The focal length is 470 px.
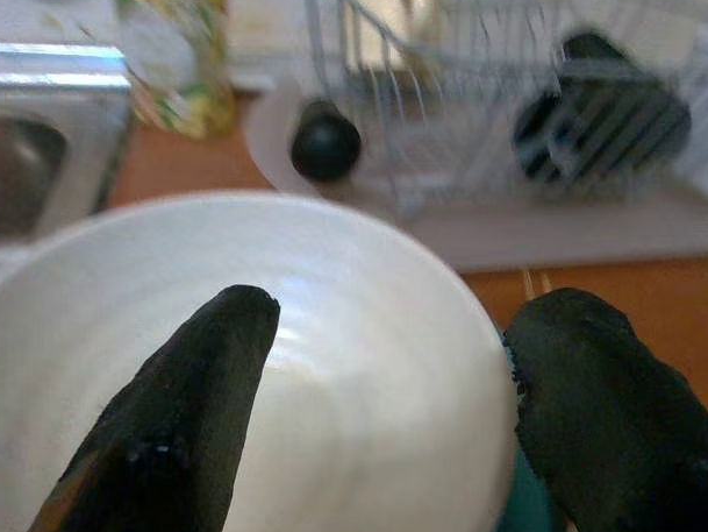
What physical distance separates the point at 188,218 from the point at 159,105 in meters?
0.23

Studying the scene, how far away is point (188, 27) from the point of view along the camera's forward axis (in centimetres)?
33.3

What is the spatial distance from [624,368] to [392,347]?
11.5cm

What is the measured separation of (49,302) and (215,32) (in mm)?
270

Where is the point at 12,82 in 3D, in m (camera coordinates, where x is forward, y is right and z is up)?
(0.417, -0.308, 0.166)

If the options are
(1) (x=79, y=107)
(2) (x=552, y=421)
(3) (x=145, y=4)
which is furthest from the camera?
(1) (x=79, y=107)

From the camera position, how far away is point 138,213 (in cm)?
17.8

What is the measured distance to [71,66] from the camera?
429 mm

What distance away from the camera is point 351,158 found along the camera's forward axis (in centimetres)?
29.1

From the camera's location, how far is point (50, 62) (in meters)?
0.43

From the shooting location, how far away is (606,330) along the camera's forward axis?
75mm

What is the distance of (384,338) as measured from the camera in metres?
0.18

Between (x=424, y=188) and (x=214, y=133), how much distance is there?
195mm

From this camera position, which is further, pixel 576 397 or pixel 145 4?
pixel 145 4

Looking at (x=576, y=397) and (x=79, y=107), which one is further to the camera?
(x=79, y=107)

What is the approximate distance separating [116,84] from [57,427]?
38.1 centimetres

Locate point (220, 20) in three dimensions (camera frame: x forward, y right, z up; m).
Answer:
(0.350, -0.102, 0.187)

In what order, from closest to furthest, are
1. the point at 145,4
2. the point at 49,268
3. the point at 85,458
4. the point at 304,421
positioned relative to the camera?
the point at 85,458, the point at 49,268, the point at 304,421, the point at 145,4

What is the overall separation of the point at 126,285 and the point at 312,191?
0.478 ft

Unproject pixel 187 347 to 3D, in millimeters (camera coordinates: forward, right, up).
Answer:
(73, -26, -13)

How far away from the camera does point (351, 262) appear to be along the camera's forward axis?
0.629 feet

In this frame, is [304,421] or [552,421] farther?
[304,421]

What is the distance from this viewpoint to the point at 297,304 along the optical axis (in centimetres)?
20.0
